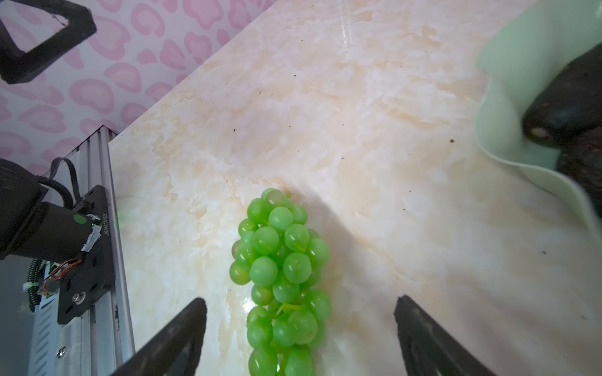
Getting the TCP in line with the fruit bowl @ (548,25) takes eighteen centimetres to the right and twelve centimetres up.
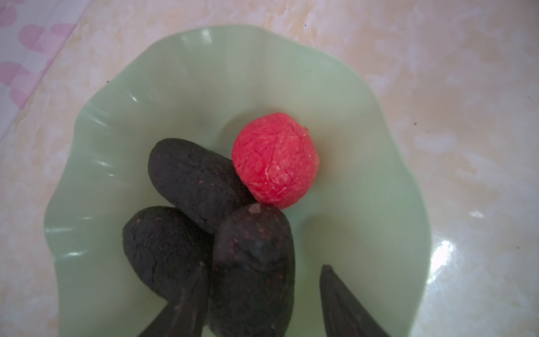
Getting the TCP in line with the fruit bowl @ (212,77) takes three centimetres to the left and eight centimetres up.
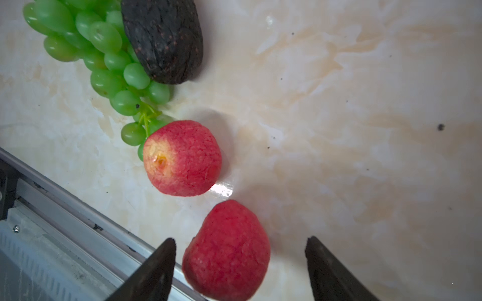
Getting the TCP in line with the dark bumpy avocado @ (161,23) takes five centimetres to the left and eleven centimetres up.
